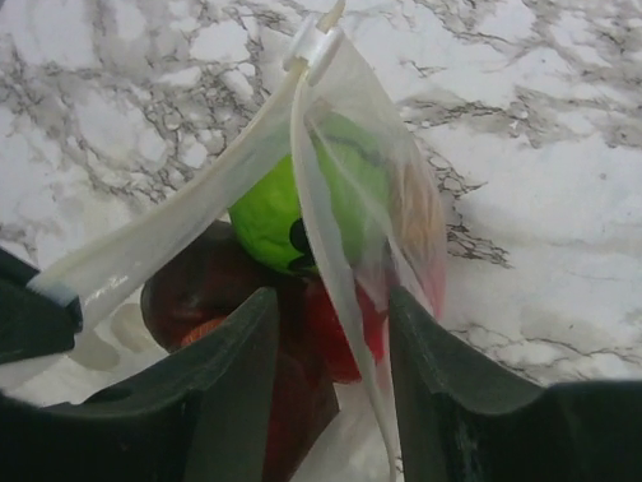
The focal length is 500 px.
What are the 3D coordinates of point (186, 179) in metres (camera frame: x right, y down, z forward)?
(-0.108, -0.050, 0.409)

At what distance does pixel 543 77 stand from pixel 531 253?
12.1cm

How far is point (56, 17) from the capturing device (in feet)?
1.610

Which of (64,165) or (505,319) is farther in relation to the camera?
(64,165)

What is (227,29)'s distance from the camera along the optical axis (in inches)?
16.54

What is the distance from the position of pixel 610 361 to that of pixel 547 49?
20.8 cm

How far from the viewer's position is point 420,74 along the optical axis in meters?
0.356

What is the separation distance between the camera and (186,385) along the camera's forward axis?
0.080 meters

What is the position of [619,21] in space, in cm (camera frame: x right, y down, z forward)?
(19.9, -14.6, 31.5)

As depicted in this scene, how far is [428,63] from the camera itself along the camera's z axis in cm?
35.6

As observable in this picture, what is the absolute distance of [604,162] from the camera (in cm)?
30.5

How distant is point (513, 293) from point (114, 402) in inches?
11.22

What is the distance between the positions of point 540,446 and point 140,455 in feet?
0.133

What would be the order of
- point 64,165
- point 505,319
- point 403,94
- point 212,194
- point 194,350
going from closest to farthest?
point 194,350 → point 212,194 → point 505,319 → point 403,94 → point 64,165

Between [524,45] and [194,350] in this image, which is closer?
[194,350]

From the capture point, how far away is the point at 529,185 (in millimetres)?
319

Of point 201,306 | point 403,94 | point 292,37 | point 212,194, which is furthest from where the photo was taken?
point 292,37

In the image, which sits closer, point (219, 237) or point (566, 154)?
point (219, 237)

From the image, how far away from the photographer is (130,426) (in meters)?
0.048

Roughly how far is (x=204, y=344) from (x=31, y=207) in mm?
435

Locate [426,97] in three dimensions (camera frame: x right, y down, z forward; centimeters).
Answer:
(7.5, -10.3, 35.2)

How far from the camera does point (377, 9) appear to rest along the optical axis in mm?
376

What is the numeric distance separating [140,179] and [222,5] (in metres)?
0.163
